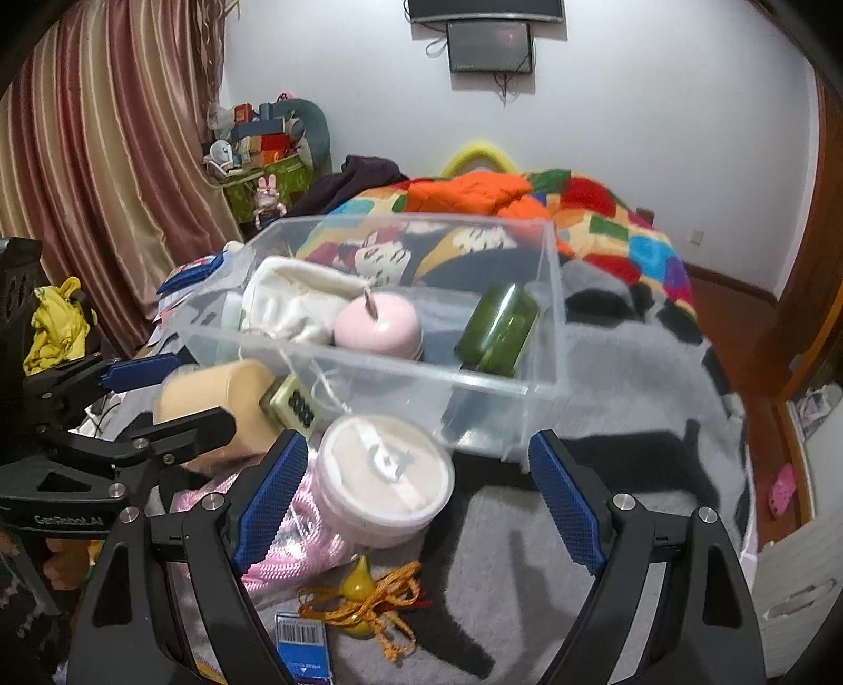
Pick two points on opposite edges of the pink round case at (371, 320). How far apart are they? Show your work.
Real size ≈ 5.9 cm
Edges: (338, 315), (421, 329)
Size in the image = √((421 - 338)² + (329 - 315)²) = 84 px
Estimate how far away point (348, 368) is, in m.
0.15
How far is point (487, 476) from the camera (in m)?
0.17
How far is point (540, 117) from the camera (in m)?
1.22
